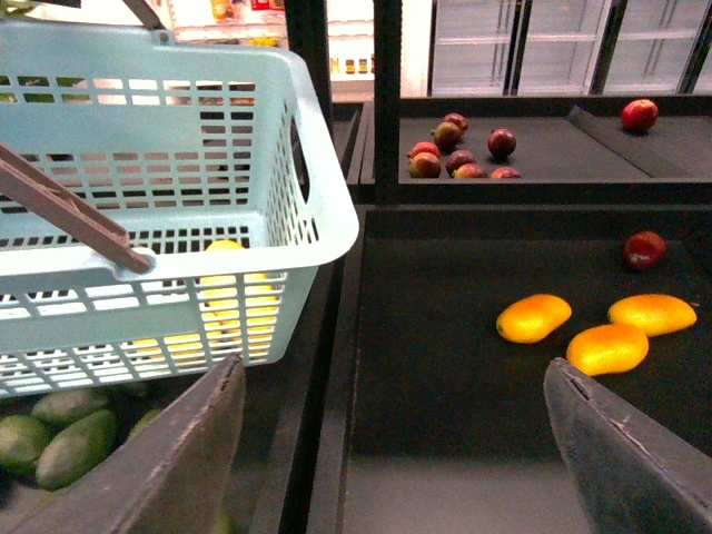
**What distance separates the handle at (x=72, y=221) from the camera (mm)? Answer in a sentence.**
Its depth is about 190 millimeters.

**What distance separates the basket at (x=189, y=141) from the camera (mm)? Answer in a sentence.**
Its depth is about 456 millimeters.

**Lateral offset, tool tip to the basket at (x=189, y=141) (mm)? Answer in a sentence.**
It comes to 182 millimeters to the left.

**Is the target, the handle at (x=72, y=221), left or right of where the fingers are? Answer in a sentence.**
I'm going with left.

